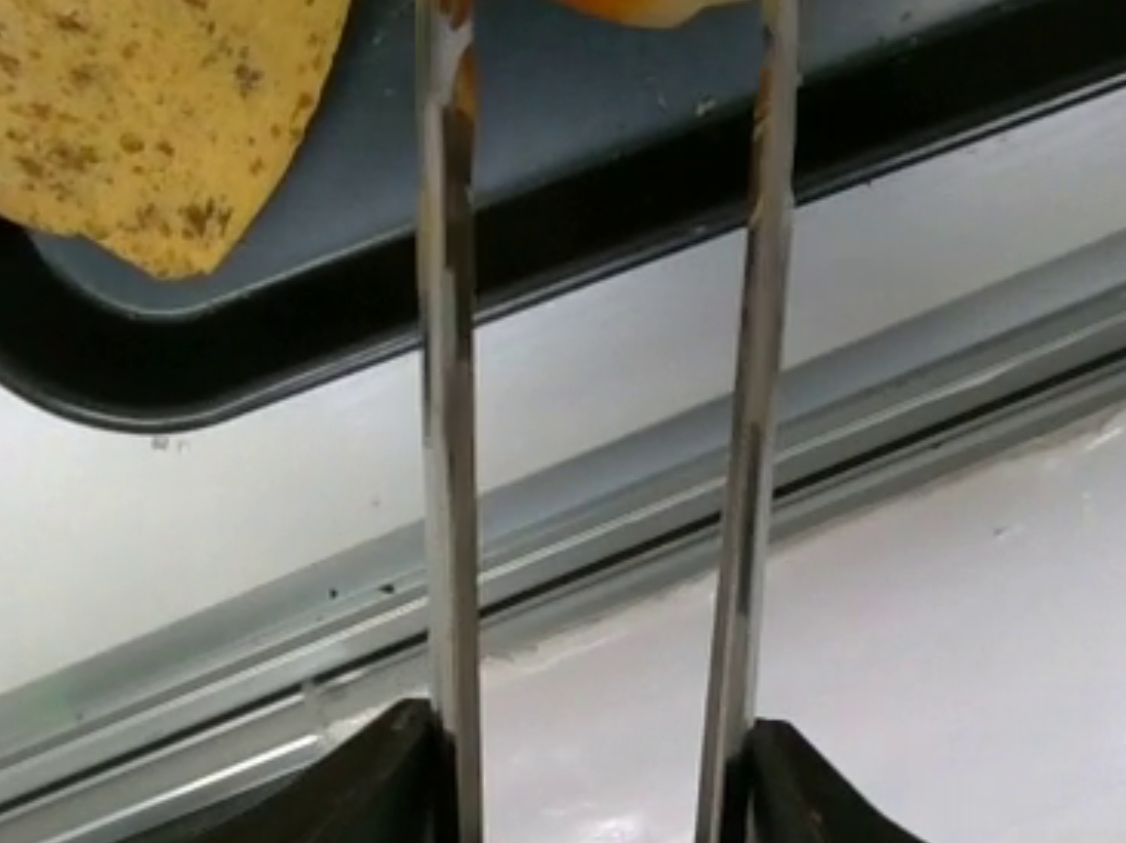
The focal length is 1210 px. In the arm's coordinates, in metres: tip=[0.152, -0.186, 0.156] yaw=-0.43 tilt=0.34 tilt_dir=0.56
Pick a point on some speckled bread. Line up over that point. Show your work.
Speckled bread: at (93, 29)
Going straight down, the gripper lands at: (490, 306)
Gap right in the picture: about -0.065 m
Gap up in the picture: about 0.063 m
Picture right, in the arm's axes = (cos(yaw), sin(yaw)) = (cos(-0.43), sin(-0.43)) = (0.909, -0.417)
Picture up, in the arm's axes = (-sin(yaw), cos(yaw)) = (0.417, 0.909)
Move = gap right * picture right + gap up * picture up = -0.065 * (0.909, -0.417) + 0.063 * (0.417, 0.909) = (-0.033, 0.084) m
Goal = tip + move = (0.152, -0.186) + (-0.033, 0.084) = (0.119, -0.102) m
Length of the move = sqrt((-0.033)^2 + 0.084^2) = 0.090 m
Lined up to begin with (within 0.02 m)? 0.090 >= 0.02, so no
